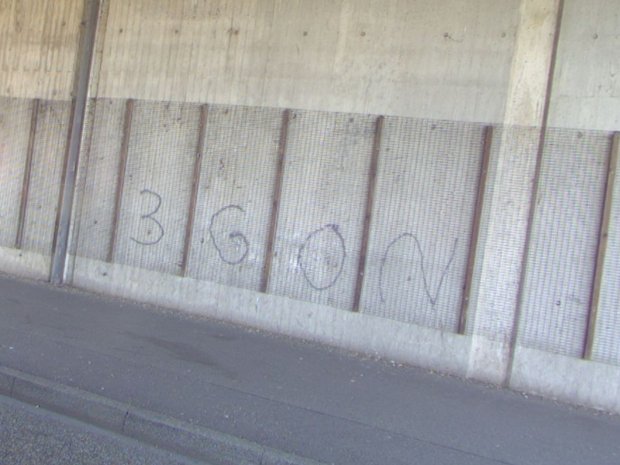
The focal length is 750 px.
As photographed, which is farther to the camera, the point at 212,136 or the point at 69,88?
the point at 69,88

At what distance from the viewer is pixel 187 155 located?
29.3ft

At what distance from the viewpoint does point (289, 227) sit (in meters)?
8.47

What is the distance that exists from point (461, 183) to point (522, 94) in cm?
99

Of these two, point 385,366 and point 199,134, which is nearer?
point 385,366

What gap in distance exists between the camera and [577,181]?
7.54 metres

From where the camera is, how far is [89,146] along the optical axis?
31.0ft

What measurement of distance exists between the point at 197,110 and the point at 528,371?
444 cm

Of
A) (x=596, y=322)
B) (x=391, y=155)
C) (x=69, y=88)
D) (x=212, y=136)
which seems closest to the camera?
(x=596, y=322)

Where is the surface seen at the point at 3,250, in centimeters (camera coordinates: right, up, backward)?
(-424, -26, -985)

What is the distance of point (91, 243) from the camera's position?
9.36 meters

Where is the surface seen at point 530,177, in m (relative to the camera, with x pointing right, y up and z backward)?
(2.04, 0.51, -7.71)

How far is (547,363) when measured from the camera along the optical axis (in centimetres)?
758

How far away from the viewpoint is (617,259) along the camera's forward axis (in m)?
7.41

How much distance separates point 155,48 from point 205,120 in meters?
1.19

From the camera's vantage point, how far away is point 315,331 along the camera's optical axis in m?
8.31

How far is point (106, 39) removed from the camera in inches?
368

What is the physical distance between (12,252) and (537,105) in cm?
669

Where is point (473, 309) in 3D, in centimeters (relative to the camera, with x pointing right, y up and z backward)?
(154, -72, -780)

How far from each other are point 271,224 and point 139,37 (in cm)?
292

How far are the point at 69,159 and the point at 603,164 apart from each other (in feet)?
20.0

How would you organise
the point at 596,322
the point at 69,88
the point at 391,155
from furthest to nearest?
the point at 69,88
the point at 391,155
the point at 596,322

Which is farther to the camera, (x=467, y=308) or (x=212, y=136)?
(x=212, y=136)
